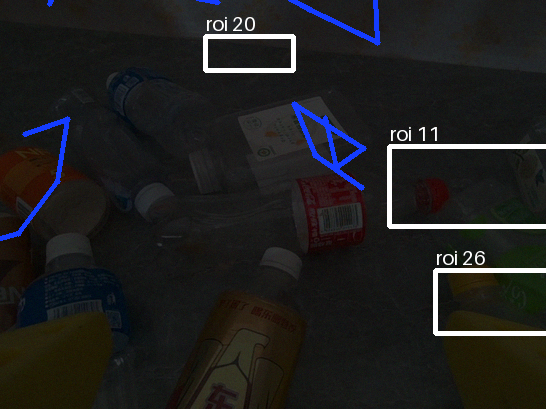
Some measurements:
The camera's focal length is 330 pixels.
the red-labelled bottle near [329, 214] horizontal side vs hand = Right
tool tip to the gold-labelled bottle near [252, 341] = 10.7 centimeters
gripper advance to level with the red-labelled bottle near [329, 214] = 15.0 centimeters
